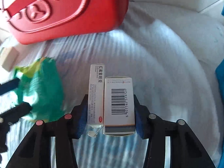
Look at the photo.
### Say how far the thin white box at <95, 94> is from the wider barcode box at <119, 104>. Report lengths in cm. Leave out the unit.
2.6

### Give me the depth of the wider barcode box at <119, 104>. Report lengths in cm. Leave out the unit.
9.5

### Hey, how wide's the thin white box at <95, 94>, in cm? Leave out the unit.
1.6

